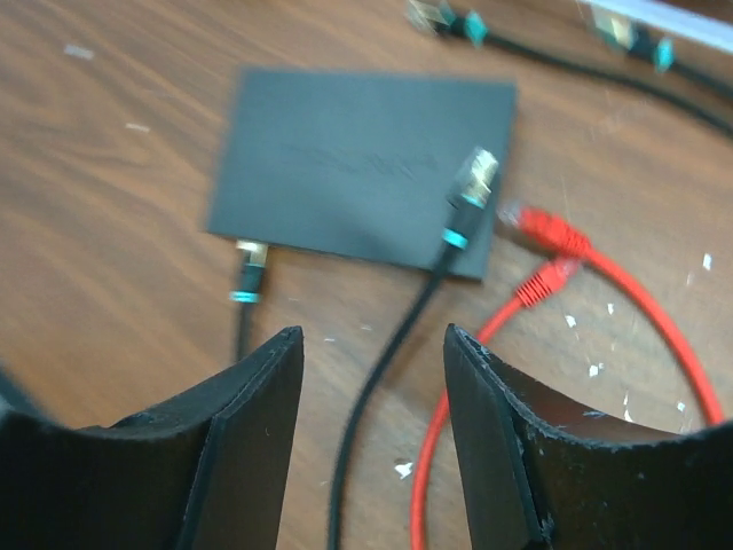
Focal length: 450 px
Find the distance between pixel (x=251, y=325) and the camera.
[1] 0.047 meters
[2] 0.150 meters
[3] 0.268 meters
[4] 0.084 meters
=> 3
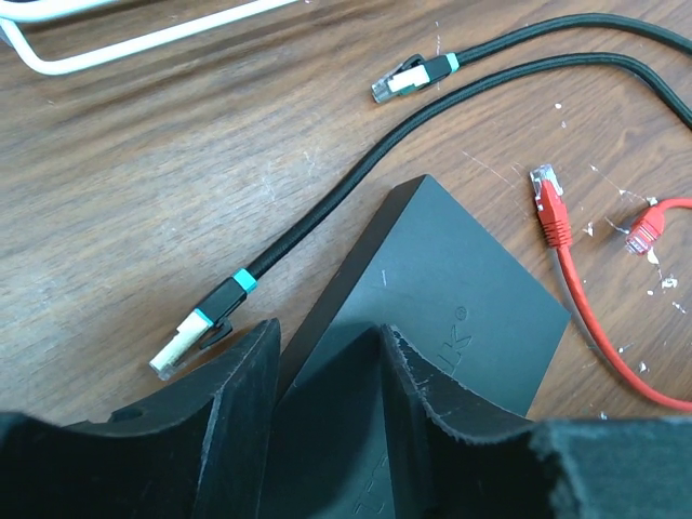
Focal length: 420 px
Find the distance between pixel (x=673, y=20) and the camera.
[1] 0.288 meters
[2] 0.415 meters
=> 1
